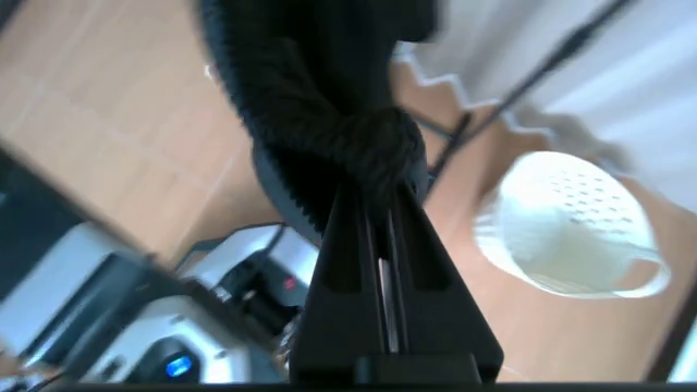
Query: Which object has the greater depth, the spot at <451, 59> or the spot at <479, 20>?
Result: The spot at <451, 59>
Query: How much distance separates the camera from the spot at <69, 159>? Report lengths in cm.
Result: Around 130.8 cm
Query: in the picture how much farther away the spot at <484, 47> is than the spot at <547, 24>
Report lengths in cm.
Result: Around 23.4 cm
